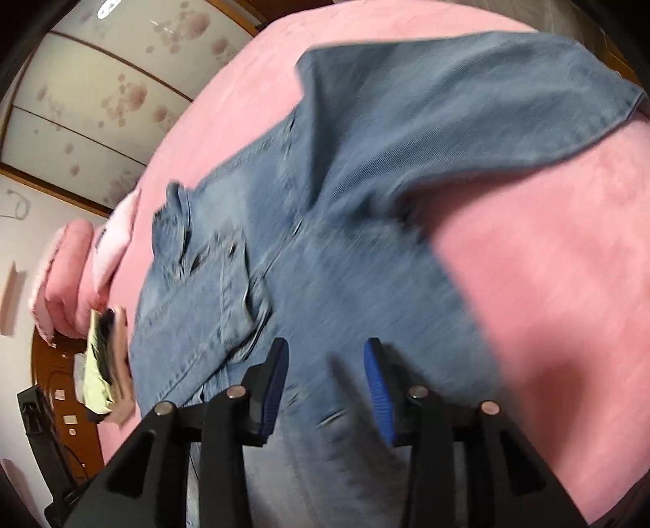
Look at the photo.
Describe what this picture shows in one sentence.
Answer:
A black two-fingered gripper is held over a blue denim garment lying on a pink bedspread, with pillows and folded cloths near the edge of the bed.
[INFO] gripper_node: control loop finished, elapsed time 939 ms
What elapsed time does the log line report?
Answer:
939 ms
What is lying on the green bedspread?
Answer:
The bedspread is pink; a denim garment lies on it.
Checking: how far is the spot at pixel x=297, y=362 from the jacket at x=333, y=252?
Answer:
I'd say 3 inches.
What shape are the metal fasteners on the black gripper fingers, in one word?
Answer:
Round
